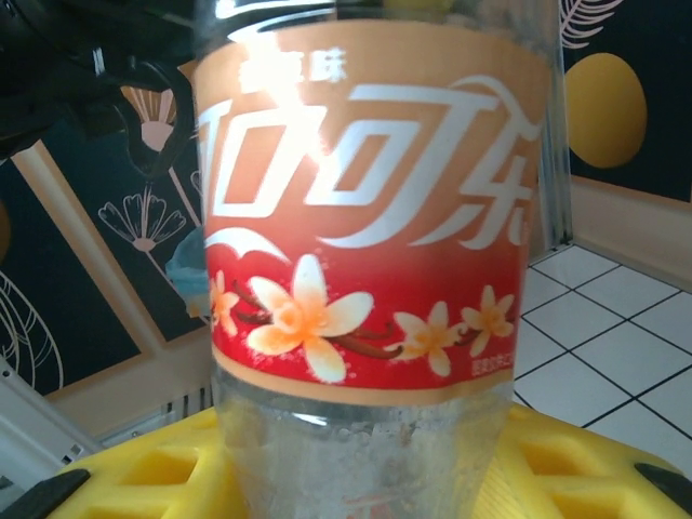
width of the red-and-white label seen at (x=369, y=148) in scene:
5.2 cm
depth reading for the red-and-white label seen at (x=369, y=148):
5.7 cm
